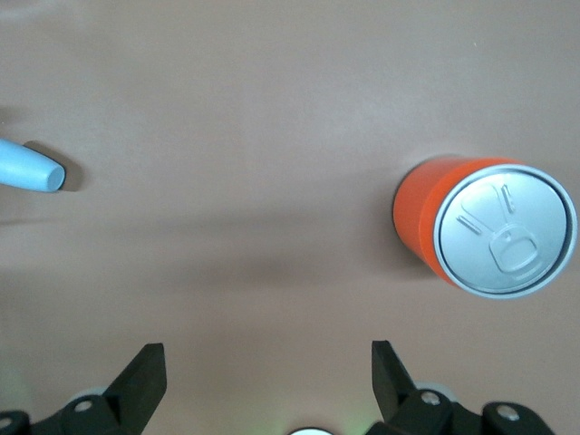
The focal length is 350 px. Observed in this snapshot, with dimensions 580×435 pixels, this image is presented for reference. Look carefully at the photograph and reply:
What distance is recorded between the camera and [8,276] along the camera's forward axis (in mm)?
709

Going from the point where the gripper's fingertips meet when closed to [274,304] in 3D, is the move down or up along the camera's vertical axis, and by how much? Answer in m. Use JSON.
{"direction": "down", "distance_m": 0.103}

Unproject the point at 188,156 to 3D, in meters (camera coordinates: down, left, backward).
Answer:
(-0.113, 0.186, -0.632)

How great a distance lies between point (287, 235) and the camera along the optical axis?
64.2cm

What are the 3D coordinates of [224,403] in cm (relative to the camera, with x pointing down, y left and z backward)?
(38.2, 14.0, -72.0)

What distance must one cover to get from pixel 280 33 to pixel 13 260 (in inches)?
26.84

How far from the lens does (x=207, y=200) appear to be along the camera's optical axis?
0.644m

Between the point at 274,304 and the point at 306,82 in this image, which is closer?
the point at 306,82

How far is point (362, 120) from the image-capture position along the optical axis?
1.949ft

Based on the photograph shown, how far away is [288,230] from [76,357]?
20.91 inches

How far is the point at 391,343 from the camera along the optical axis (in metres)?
0.664

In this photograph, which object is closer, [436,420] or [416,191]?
[436,420]

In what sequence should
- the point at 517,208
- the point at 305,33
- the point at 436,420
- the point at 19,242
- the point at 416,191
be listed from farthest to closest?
the point at 19,242 > the point at 305,33 > the point at 416,191 > the point at 517,208 > the point at 436,420

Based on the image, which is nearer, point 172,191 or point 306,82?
point 306,82

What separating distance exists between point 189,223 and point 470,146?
513 millimetres

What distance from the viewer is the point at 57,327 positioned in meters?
0.722

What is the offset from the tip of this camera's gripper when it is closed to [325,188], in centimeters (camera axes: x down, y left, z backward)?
(-11.4, -7.0, -45.7)

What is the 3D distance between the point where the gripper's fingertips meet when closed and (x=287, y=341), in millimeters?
547

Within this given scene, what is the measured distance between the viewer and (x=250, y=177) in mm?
629

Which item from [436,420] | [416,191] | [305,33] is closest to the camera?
[436,420]

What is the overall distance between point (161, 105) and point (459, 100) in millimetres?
510

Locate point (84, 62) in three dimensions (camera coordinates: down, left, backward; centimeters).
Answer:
(-27.9, 36.9, -61.8)

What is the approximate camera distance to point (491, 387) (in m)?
0.661

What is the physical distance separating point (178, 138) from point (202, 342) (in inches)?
15.66

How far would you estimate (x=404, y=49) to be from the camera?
569 millimetres

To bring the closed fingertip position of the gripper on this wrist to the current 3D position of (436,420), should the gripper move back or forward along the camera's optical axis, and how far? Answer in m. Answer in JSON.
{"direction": "back", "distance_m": 0.068}

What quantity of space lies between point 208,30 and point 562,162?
63.3 cm
